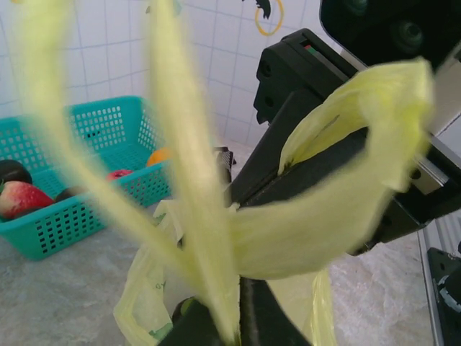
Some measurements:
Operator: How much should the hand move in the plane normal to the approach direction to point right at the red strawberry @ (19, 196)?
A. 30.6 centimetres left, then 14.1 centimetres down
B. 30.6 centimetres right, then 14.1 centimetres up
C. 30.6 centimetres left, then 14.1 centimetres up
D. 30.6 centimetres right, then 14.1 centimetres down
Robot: A.
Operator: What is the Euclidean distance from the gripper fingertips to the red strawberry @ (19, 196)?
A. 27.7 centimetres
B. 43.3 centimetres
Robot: B.
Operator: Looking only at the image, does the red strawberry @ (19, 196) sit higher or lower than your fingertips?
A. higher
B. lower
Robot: A.
